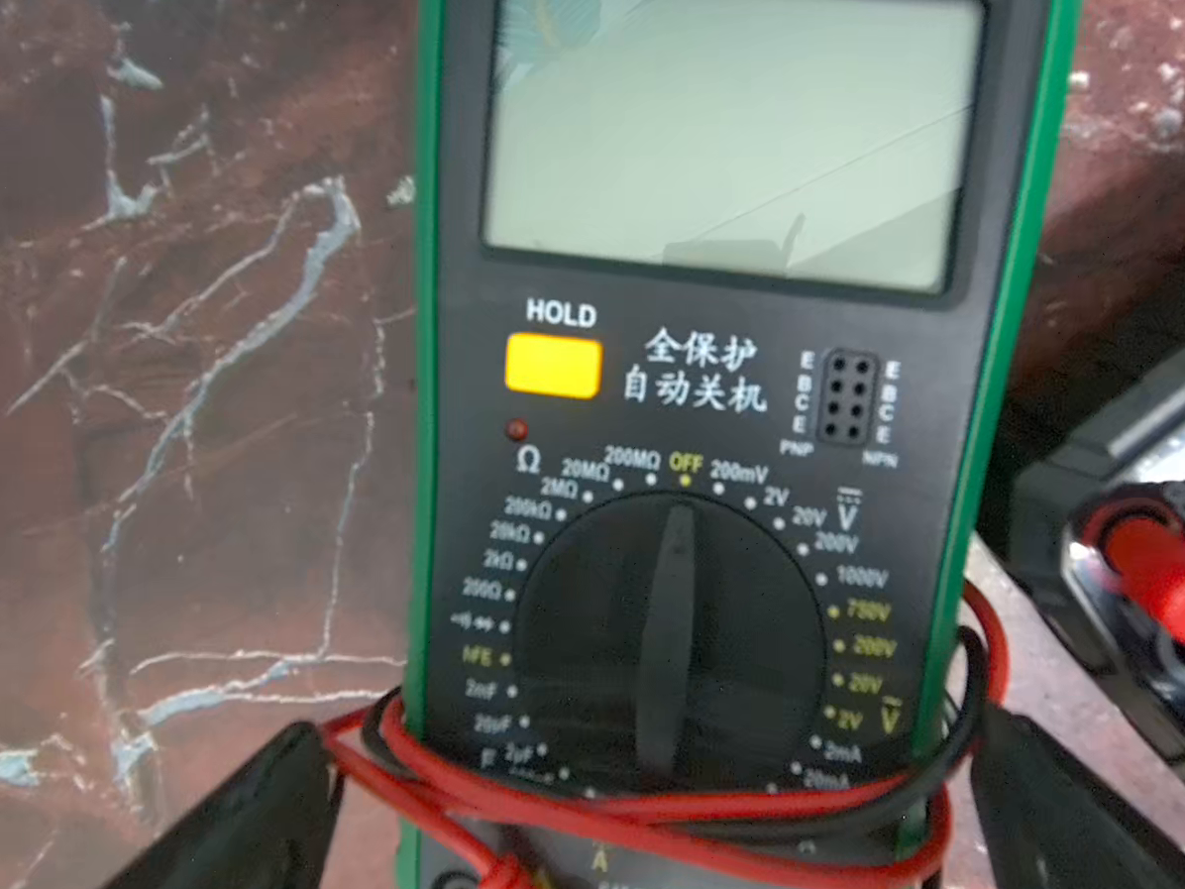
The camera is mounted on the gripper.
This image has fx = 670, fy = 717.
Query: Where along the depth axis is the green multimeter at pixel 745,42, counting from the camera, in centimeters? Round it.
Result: about 9 centimeters
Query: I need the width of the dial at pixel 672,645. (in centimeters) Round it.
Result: about 4 centimeters
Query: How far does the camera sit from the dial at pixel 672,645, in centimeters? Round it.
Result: about 9 centimeters
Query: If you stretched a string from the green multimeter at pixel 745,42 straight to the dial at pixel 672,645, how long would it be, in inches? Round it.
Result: about 3 inches
